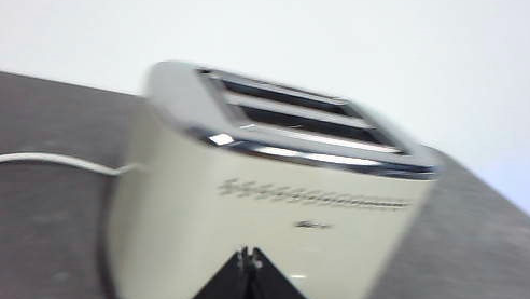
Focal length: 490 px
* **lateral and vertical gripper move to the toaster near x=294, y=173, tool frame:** Right by 3.2 centimetres / down by 5.0 centimetres.
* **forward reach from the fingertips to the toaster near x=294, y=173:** 19.7 centimetres.
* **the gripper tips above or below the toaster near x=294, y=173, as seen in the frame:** Below.
